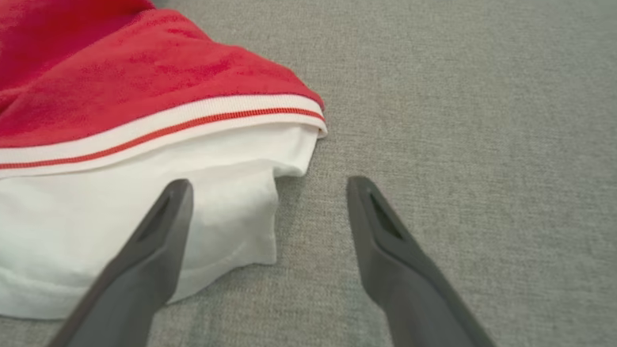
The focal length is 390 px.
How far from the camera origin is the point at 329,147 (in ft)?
0.57

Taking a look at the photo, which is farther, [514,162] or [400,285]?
[514,162]

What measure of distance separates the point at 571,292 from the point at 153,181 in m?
0.15

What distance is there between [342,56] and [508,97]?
8.5 cm

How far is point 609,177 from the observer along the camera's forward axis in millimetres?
177

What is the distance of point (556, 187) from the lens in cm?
17.0

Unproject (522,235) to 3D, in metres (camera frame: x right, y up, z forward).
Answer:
(0.078, -0.023, 0.155)

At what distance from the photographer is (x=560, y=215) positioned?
0.16m

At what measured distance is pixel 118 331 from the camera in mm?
65

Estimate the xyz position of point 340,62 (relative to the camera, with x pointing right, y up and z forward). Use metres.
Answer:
(0.017, 0.060, 0.216)

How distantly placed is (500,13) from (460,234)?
181 millimetres

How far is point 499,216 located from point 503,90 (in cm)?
8.0

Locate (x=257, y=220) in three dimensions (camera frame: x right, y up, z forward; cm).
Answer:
(-1.7, -1.6, 13.0)

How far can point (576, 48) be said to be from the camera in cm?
24.0

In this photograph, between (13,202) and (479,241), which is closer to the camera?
(13,202)

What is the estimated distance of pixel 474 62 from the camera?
8.80 inches

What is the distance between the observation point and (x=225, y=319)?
0.13 meters

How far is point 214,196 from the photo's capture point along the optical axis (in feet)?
0.41

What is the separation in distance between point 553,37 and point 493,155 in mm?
121

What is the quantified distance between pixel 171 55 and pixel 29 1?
0.07m

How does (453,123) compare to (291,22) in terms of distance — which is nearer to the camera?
(453,123)

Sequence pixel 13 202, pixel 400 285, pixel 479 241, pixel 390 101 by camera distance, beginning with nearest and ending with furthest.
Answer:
pixel 400 285 → pixel 13 202 → pixel 479 241 → pixel 390 101

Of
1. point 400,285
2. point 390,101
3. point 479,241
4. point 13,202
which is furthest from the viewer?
point 390,101
